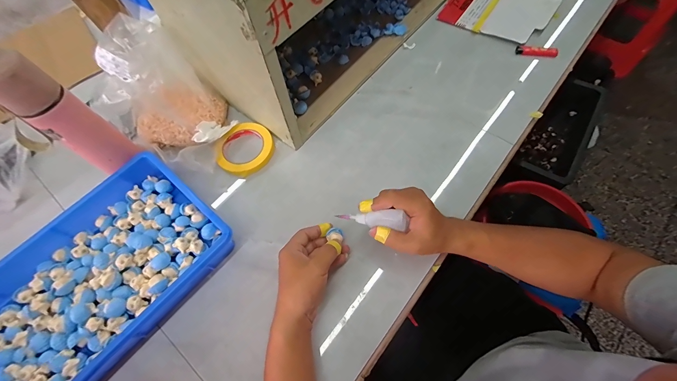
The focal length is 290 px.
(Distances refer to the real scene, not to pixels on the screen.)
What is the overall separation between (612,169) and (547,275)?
1203 millimetres

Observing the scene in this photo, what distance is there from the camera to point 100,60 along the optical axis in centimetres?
55.6

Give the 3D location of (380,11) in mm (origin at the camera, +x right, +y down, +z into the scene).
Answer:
(100, -422, 689)

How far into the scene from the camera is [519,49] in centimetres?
61.0

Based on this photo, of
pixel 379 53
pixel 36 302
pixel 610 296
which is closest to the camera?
pixel 610 296

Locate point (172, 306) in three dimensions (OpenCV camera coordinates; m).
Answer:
(-0.242, 0.170, 0.426)

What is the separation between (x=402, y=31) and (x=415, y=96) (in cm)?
17.6

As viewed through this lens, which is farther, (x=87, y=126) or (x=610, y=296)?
(x=87, y=126)

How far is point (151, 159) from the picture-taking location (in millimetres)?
502

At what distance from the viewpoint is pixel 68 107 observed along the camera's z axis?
0.41 m

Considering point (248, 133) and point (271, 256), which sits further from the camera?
point (248, 133)

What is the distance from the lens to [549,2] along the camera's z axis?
2.197 ft

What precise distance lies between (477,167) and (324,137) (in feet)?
0.93

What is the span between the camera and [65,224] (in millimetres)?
474

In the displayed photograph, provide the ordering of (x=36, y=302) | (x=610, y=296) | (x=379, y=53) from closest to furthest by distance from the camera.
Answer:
(x=610, y=296) < (x=36, y=302) < (x=379, y=53)

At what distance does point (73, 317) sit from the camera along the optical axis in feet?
1.34

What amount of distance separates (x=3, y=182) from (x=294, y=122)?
536 mm

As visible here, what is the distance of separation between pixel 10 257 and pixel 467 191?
2.358 feet

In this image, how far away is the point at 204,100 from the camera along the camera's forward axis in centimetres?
57.4

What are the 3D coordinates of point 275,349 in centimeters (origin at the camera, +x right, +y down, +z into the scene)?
(-7.3, 18.6, 34.1)

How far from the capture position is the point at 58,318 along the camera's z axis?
1.375 feet

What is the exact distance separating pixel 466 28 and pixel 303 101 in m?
0.41

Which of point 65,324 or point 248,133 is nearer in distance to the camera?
point 65,324
